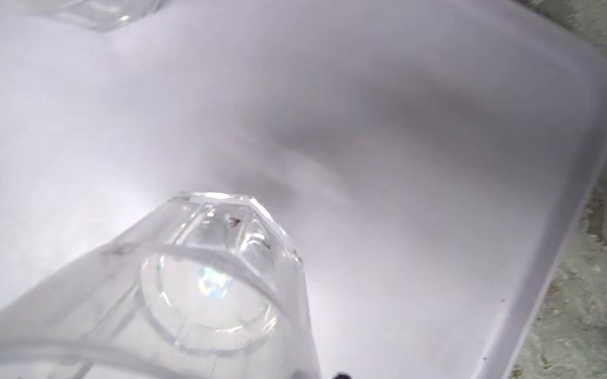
Prompt: Where along the depth axis is the point at column 146, row 69, counting from the camera?
Response: 18.7cm.

Prompt: Where along the depth axis is the point at column 570, row 78, counting from the camera?
Response: 19.7cm.

Prompt: What distance separates the point at column 559, row 313 from the camera?
Response: 21.7cm.

